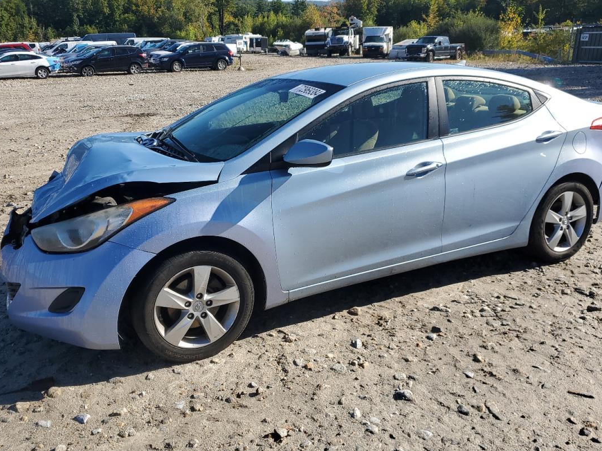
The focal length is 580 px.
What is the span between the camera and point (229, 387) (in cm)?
338

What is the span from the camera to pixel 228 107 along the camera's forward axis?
15.0ft

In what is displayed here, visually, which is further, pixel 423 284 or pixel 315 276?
pixel 423 284

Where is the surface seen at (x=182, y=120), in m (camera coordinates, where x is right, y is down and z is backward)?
(-0.98, -0.87, -4.82)

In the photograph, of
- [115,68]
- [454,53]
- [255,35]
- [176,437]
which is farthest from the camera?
[255,35]

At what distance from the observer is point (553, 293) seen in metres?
4.49

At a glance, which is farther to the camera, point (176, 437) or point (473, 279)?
point (473, 279)

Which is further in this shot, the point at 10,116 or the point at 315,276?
the point at 10,116

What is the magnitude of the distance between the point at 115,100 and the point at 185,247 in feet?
52.5

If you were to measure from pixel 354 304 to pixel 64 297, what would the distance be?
206cm

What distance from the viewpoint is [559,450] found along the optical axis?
2.79 meters

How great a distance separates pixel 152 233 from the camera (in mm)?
3278

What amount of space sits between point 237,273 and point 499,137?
228cm

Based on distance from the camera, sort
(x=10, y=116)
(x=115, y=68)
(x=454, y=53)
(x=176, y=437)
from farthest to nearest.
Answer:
1. (x=454, y=53)
2. (x=115, y=68)
3. (x=10, y=116)
4. (x=176, y=437)

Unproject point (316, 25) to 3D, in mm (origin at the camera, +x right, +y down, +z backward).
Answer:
(2069, -26825, -77975)

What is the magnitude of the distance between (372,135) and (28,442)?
9.01 feet

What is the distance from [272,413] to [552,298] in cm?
247

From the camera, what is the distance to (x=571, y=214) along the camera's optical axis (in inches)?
190

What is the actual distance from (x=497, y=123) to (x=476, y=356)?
1.86 m

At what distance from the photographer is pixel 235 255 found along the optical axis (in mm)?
3556

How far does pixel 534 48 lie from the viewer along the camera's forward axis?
130ft

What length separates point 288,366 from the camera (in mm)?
3601

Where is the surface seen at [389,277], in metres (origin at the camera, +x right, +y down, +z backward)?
(0.74, 0.43, -4.86)
